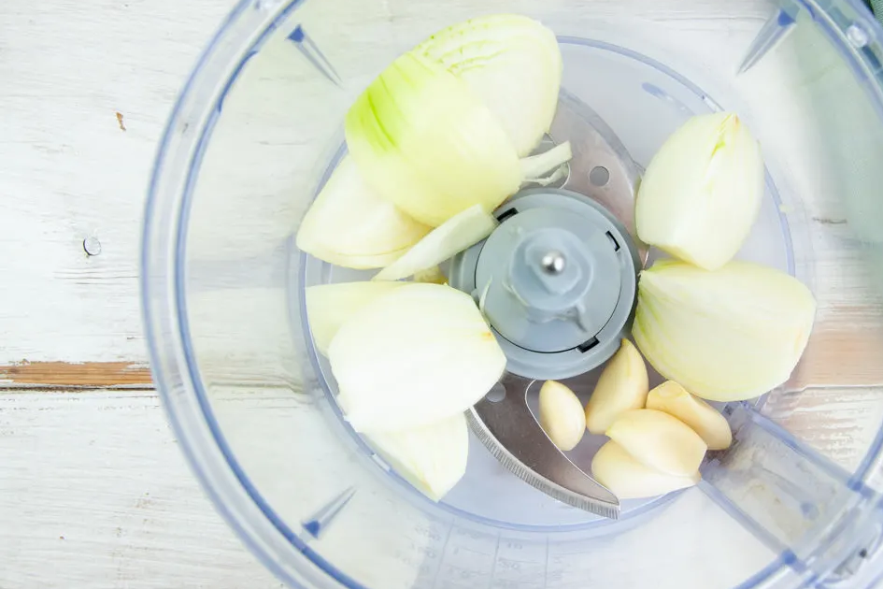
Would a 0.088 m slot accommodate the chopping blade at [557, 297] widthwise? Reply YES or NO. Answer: YES
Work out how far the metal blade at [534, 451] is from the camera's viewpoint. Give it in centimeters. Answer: 41.2 cm from the camera.
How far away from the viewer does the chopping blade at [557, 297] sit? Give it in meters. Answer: Roughly 0.388 m from the viewpoint.
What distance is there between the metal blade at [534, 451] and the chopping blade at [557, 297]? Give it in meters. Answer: It comes to 0.057 m.
